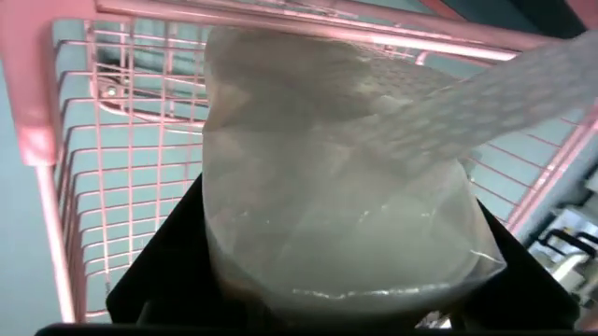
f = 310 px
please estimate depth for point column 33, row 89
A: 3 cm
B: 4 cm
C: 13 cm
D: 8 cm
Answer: C
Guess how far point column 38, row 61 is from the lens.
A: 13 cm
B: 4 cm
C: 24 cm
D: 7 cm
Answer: A
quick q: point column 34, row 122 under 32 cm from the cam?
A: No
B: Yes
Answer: B
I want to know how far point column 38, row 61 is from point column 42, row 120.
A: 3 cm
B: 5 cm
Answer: A
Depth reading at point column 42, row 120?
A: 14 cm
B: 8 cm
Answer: A
